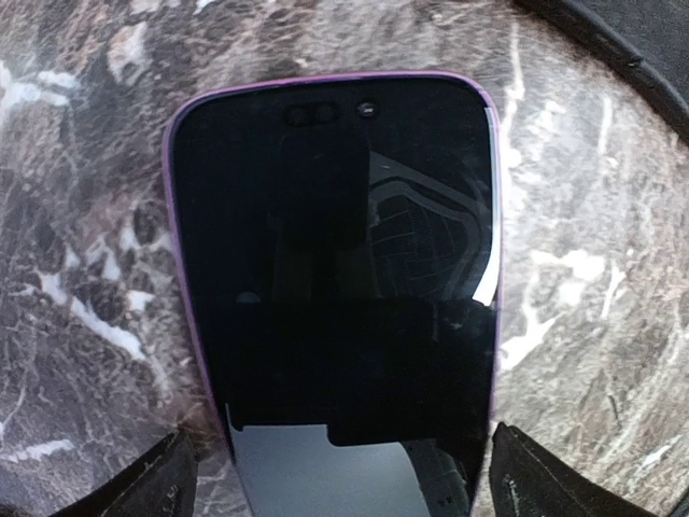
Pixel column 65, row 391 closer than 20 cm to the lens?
yes
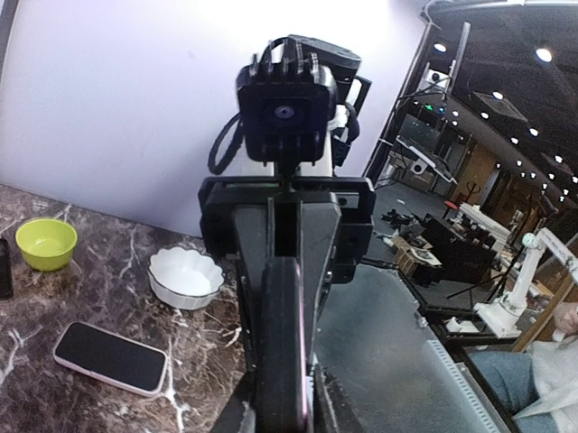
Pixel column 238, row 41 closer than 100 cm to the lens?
yes
